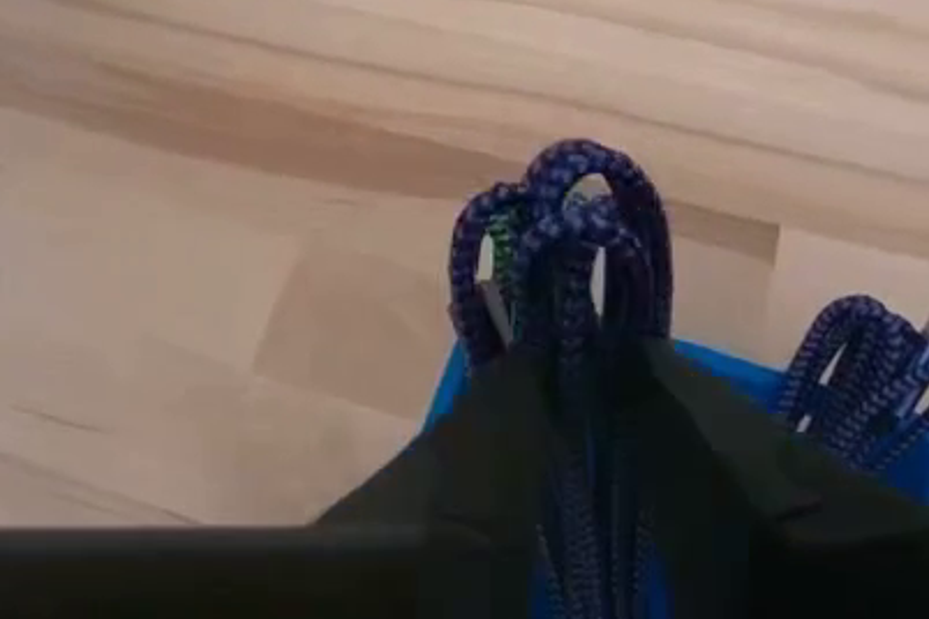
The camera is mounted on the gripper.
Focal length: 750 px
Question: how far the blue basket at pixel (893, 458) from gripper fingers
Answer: around 83mm

